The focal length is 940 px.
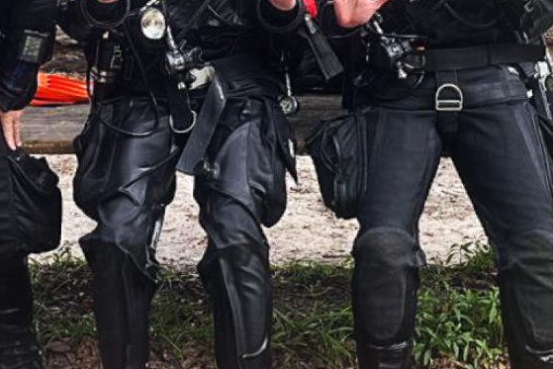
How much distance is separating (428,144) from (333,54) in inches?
19.1

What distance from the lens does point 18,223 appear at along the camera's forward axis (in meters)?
3.48

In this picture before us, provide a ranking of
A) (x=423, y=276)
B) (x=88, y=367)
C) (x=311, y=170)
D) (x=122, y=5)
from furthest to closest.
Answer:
(x=311, y=170) > (x=423, y=276) > (x=88, y=367) > (x=122, y=5)

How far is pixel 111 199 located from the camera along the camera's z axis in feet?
10.3

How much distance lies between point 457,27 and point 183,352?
1.73 metres

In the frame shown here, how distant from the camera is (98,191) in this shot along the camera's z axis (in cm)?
317

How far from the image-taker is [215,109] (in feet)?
10.5

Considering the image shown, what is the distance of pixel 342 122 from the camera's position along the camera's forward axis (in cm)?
352

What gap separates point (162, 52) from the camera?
10.5 feet

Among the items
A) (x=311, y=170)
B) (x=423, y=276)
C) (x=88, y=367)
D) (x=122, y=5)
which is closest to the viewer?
(x=122, y=5)

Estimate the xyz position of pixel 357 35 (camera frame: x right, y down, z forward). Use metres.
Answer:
(0.29, -0.54, 3.36)

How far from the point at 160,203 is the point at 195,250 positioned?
7.35 ft

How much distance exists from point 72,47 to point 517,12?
5.97m

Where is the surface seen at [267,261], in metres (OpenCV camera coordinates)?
(-0.03, 0.24, 3.06)

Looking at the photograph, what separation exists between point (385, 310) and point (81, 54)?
627 cm

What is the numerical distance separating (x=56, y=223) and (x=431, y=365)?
1.59m

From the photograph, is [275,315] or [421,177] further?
[275,315]

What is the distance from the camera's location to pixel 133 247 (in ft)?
10.1

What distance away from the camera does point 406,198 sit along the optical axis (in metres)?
3.33

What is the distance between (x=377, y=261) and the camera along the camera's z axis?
10.6 feet

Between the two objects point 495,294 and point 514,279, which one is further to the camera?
point 495,294

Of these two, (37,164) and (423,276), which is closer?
(37,164)

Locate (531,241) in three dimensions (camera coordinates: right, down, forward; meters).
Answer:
(0.86, 0.19, 3.26)
